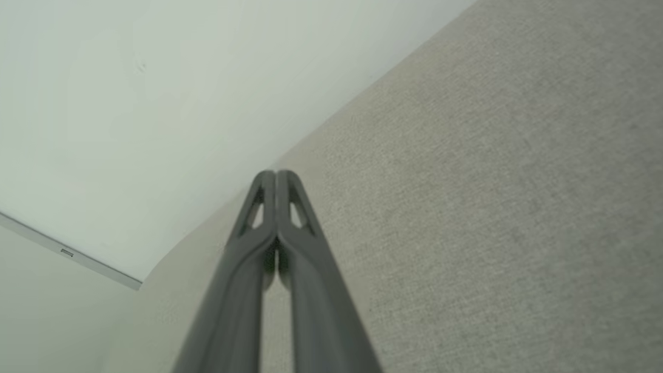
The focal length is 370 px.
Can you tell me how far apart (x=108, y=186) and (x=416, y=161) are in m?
0.785

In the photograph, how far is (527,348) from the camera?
0.187 meters

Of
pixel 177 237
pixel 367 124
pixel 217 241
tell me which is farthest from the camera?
pixel 177 237

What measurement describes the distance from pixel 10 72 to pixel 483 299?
847 millimetres

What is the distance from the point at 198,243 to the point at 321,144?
0.289m

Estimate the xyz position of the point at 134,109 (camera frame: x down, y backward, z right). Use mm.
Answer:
(-154, -662, -391)

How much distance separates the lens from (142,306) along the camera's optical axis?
639 millimetres

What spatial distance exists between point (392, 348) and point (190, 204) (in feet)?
2.366

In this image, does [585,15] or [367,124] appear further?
[367,124]

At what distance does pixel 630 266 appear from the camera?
0.176 m

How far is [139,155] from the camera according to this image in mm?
742

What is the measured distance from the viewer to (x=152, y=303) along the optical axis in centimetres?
59.3

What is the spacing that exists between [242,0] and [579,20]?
45.1 cm

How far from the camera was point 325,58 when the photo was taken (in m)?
0.606

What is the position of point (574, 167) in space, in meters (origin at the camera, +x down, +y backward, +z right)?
(-0.011, -0.213, 0.129)

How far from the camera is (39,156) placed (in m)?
0.736

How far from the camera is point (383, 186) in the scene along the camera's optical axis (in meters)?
0.314

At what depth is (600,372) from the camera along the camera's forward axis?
6.54 inches

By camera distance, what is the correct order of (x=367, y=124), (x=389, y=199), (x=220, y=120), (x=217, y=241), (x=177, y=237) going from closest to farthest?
(x=389, y=199) → (x=367, y=124) → (x=217, y=241) → (x=220, y=120) → (x=177, y=237)

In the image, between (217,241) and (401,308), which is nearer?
(401,308)

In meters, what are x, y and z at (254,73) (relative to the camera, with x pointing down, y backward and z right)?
(-0.202, -0.620, -0.136)

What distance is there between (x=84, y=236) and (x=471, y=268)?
1053 mm

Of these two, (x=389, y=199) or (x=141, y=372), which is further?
(x=141, y=372)
